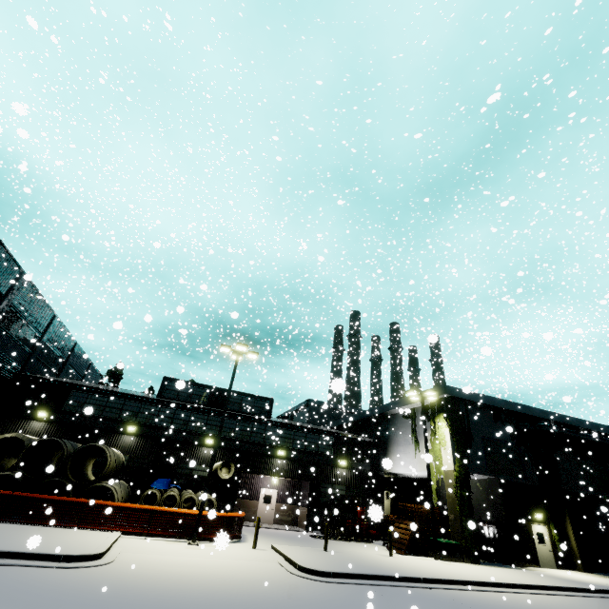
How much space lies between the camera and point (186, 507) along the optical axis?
19859 mm

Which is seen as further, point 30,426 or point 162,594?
point 30,426

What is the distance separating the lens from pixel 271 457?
2602 cm

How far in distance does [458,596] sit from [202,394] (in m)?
23.7

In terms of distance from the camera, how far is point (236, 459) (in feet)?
82.1

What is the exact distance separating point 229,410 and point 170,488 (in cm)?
950

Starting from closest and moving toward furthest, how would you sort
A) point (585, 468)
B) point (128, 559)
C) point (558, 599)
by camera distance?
point (128, 559)
point (558, 599)
point (585, 468)

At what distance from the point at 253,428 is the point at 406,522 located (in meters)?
13.5

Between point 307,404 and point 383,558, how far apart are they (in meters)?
35.0

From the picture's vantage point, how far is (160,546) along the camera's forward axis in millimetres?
13250

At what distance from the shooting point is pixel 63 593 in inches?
302

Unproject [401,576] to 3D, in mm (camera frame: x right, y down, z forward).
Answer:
(4079, 11473, 12859)

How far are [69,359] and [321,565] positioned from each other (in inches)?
1491

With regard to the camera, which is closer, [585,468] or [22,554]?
[22,554]

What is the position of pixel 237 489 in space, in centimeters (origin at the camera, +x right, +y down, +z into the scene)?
(-530, 1463, 2408)

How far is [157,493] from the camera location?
17734mm

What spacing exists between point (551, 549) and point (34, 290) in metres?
45.1

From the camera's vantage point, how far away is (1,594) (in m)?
7.19

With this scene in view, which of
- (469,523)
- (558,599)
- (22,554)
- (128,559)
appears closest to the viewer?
(469,523)

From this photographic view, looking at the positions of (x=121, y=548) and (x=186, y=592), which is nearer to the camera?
(x=186, y=592)

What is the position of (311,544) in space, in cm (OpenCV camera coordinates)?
(44, 1477, 1872)

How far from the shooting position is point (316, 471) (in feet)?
87.8

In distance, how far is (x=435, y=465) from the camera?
75.4 ft
